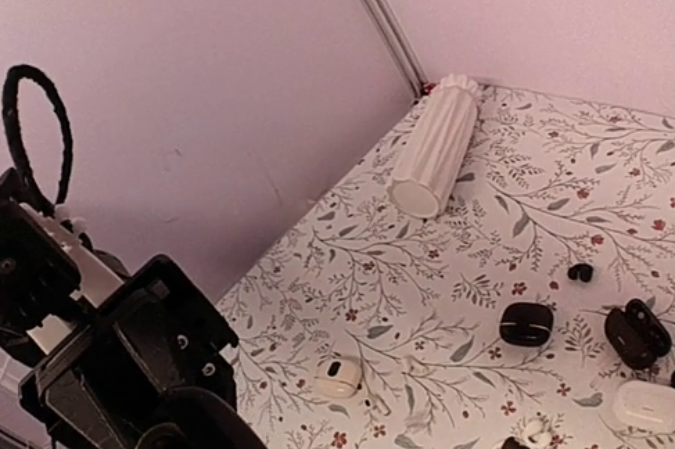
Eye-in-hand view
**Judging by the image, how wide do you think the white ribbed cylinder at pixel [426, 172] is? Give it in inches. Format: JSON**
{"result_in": 3}

